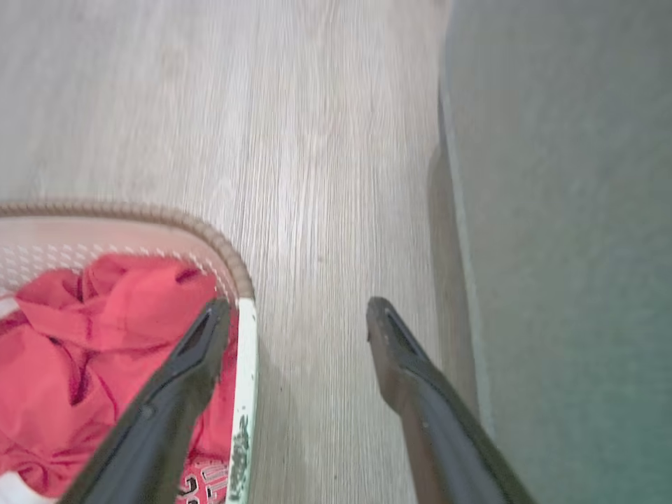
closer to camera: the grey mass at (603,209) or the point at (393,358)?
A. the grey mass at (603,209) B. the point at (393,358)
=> B
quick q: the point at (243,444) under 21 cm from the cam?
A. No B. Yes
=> B
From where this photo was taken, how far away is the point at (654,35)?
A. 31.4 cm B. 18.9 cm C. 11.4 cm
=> C
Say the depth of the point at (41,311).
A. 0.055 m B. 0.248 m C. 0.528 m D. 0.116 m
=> B
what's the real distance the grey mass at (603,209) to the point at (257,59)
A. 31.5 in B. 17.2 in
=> B
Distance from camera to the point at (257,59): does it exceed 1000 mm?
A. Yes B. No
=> B
